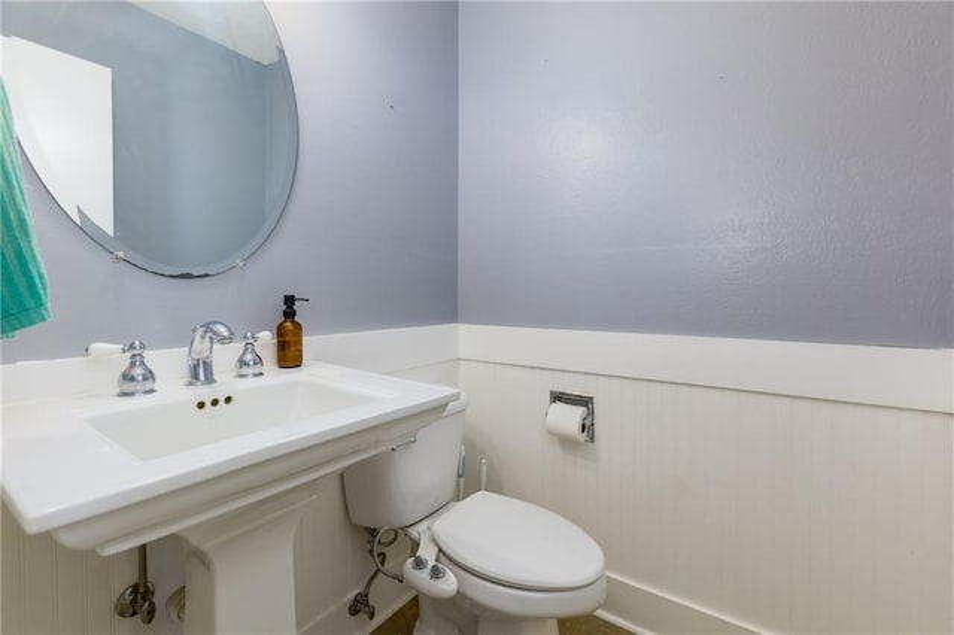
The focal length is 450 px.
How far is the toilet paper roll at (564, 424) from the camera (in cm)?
137.2
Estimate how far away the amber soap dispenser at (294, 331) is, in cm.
106.3
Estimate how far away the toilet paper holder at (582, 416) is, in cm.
138.5
